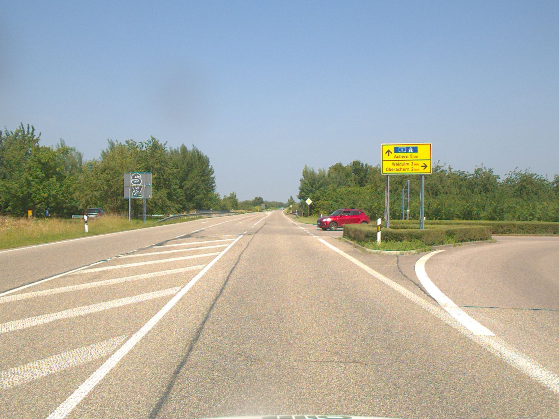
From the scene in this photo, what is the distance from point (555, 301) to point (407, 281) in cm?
316

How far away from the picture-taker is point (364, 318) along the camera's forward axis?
315 inches

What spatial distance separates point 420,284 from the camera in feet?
38.1

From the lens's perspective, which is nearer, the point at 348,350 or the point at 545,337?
the point at 348,350

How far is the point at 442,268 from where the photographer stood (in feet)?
49.2

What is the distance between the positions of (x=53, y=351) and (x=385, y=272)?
9348mm

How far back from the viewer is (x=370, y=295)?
32.9 ft

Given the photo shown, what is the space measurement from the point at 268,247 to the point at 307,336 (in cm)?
1562

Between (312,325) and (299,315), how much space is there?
72 centimetres

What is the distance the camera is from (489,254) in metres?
19.8

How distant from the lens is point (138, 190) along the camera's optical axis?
1955 inches

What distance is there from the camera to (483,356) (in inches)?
234

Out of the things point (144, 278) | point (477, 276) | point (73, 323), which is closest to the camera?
point (73, 323)

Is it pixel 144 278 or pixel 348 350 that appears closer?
pixel 348 350

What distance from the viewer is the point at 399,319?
794 centimetres

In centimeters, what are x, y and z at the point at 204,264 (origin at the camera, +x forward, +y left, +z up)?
(1536, 204, -142)

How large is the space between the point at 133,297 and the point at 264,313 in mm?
2589

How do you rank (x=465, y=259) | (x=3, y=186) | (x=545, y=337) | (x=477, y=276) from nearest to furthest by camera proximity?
(x=545, y=337) < (x=477, y=276) < (x=465, y=259) < (x=3, y=186)

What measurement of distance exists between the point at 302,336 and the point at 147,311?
281 centimetres

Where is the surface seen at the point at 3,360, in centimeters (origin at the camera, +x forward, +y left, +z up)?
(566, 277, -145)

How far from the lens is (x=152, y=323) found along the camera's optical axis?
7513mm

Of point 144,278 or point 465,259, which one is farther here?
point 465,259

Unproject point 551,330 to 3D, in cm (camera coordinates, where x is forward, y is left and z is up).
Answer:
(732, -351, -149)
